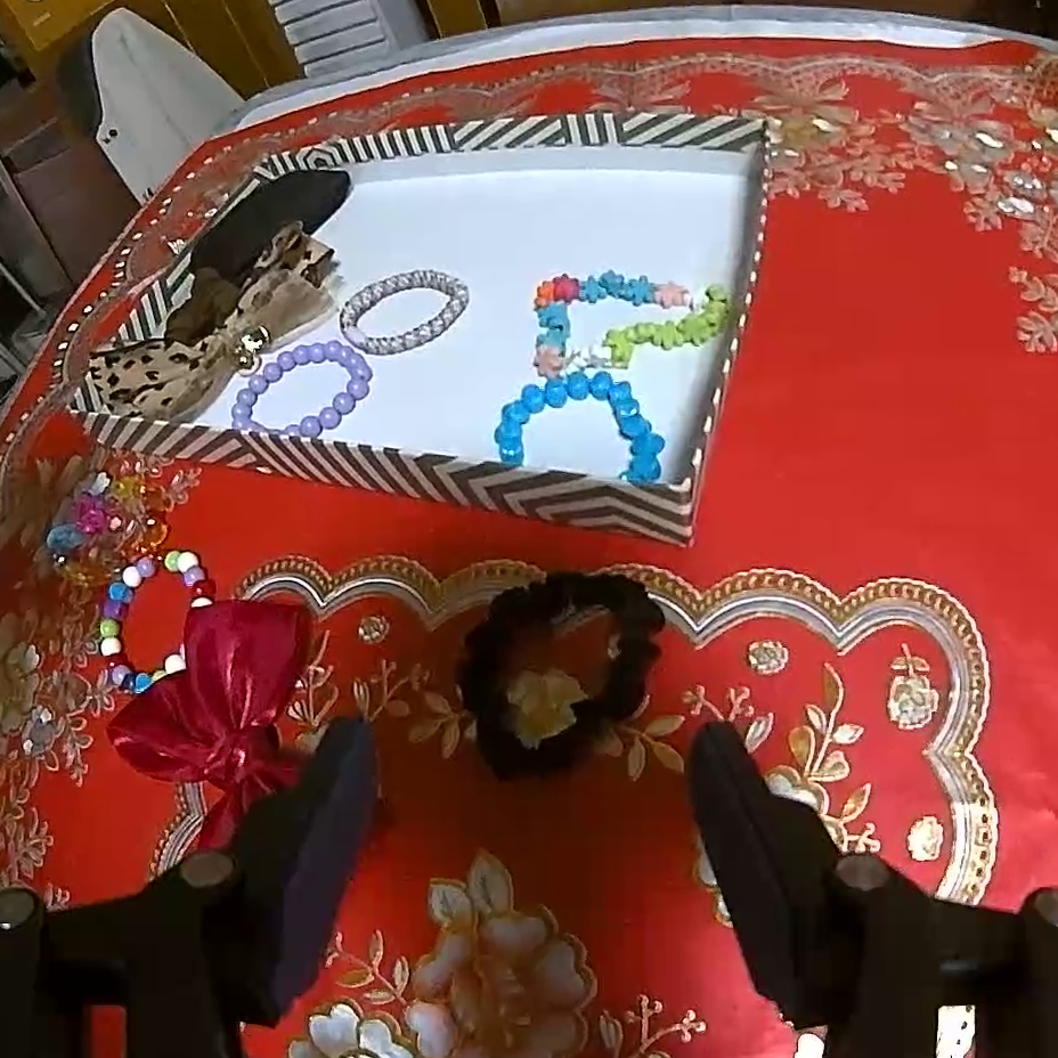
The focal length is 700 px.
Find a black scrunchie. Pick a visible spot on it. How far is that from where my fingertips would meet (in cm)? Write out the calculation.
Where the fingertips would meet: at (532, 746), depth ≈ 12.9 cm
Black scrunchie: at (522, 610), depth ≈ 23.0 cm
Forward = object depth - fingertip depth = 23.0 - 12.9 = 10.1 cm
Right of the fingertips ≈ -0.2 cm
Down from the fingertips ≈ -1.8 cm
Distance = sqrt(forward^2 + right^2 + down^2) = sqrt(10.1^2 + (-0.2)^2 + (-1.8)^2) = 10.3 cm
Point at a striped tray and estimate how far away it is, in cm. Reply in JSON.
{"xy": [661, 512], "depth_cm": 21.0}
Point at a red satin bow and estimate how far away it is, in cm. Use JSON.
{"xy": [205, 718], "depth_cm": 22.1}
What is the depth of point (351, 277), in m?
0.35
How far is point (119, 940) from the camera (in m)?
0.06
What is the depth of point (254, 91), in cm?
99.4
